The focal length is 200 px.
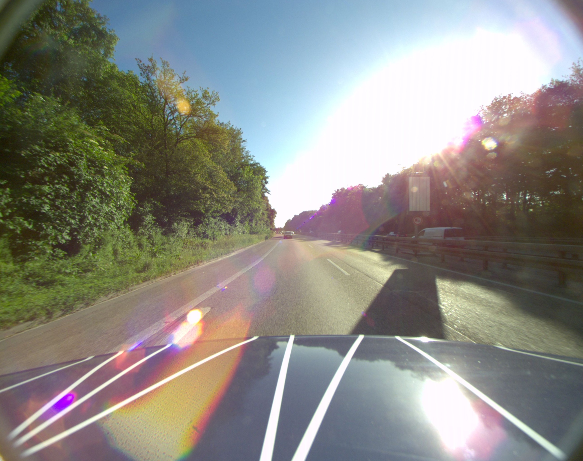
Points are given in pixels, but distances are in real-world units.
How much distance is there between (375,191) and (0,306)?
59677 millimetres

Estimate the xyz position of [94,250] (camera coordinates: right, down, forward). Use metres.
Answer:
(-8.16, 0.73, 8.44)

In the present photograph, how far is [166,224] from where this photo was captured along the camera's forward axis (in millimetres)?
14487

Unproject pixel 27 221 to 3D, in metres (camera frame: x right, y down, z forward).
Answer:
(-9.88, -0.41, 7.63)

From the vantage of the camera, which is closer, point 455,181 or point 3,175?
point 3,175

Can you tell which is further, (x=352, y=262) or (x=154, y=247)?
(x=154, y=247)

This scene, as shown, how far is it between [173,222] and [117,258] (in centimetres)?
562

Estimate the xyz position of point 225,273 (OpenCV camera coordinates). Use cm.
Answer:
(-286, 172, 874)

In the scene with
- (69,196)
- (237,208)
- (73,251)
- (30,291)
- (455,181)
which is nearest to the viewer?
(30,291)

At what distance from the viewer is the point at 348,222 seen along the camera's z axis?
6656 centimetres

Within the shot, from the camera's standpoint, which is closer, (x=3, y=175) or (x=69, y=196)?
(x=3, y=175)

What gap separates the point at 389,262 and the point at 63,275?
40.5ft

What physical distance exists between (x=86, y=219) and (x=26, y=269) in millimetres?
2302

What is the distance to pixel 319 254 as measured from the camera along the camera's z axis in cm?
1457

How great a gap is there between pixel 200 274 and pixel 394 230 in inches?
1730

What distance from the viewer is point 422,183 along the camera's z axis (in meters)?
12.0

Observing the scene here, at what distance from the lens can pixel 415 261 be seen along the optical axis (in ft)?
34.1

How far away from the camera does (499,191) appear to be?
20.3 m

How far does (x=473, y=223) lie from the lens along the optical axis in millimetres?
25363

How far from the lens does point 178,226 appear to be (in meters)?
15.5

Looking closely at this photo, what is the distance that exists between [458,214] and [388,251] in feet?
65.4

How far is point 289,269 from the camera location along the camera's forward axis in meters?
8.90

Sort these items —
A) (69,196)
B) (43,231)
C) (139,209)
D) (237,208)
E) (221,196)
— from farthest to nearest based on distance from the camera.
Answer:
(237,208) → (221,196) → (139,209) → (69,196) → (43,231)
